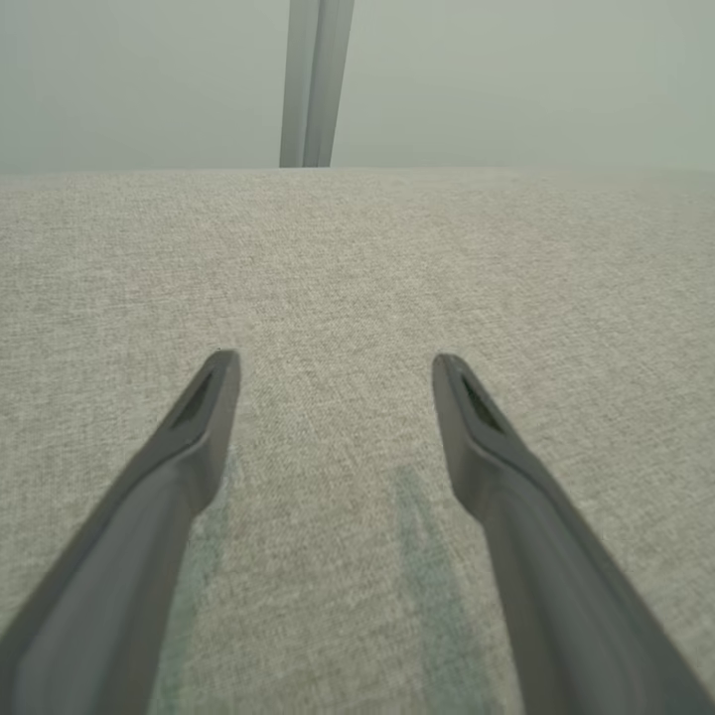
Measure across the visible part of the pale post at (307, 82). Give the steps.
Real span ≈ 7.0 cm
Endpoints: (285, 81), (342, 85)
Span in pixels = √((342 - 285)² + (85 - 81)²) = 57 px
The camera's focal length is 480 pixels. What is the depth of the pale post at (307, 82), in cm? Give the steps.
Depth = focal length · real span / span in pixels = 480 · 7.0 / 57 = 58.9 cm
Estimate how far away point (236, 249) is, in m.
0.201
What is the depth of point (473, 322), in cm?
17.8
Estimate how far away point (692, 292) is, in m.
0.221
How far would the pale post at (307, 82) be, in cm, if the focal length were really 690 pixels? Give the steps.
Depth = focal length · real span / span in pixels = 690 · 7.0 / 57 = 84.7 cm
